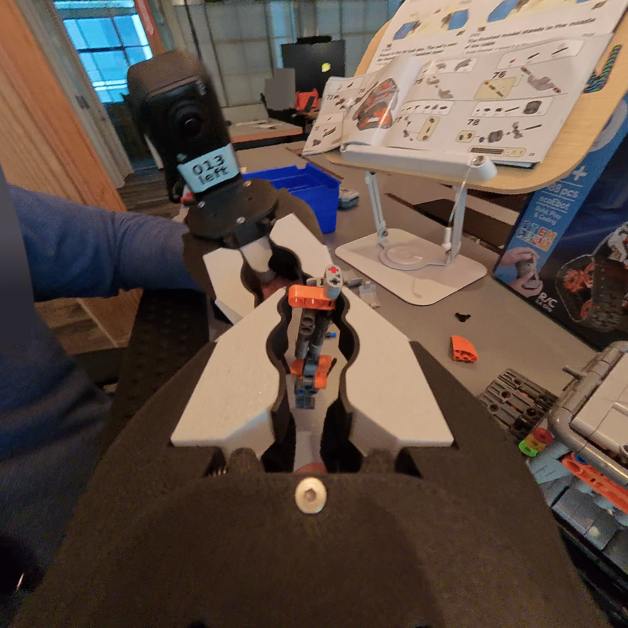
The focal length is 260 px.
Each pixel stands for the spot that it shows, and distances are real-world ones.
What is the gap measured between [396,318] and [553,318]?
192mm

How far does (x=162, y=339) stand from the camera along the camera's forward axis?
33.7 centimetres

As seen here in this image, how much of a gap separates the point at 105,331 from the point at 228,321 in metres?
0.644

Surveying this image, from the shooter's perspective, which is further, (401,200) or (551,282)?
(401,200)

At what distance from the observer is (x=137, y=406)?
265 mm

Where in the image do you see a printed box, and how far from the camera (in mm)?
[577,254], 296 mm

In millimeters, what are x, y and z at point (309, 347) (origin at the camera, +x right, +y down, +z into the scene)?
(-3, 20, 159)

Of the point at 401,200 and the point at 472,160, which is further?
the point at 401,200

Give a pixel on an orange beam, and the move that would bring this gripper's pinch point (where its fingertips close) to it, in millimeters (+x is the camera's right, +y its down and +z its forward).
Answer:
(309, 297), offset (-3, 7, -30)

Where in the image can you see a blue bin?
(305, 190)

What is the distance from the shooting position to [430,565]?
0.041 metres

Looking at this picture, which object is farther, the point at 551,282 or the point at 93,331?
the point at 93,331

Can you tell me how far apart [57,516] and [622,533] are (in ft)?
1.252

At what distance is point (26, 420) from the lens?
0.709 feet

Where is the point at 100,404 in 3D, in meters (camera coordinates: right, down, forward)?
(-0.247, 0.105, 0.305)

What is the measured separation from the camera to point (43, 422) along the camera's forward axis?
0.747 ft

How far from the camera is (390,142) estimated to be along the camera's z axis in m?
0.345

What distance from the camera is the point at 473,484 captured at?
0.180ft

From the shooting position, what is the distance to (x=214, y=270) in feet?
0.578

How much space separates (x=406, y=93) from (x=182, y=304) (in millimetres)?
428

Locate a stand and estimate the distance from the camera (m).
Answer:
(419, 161), 0.317 m
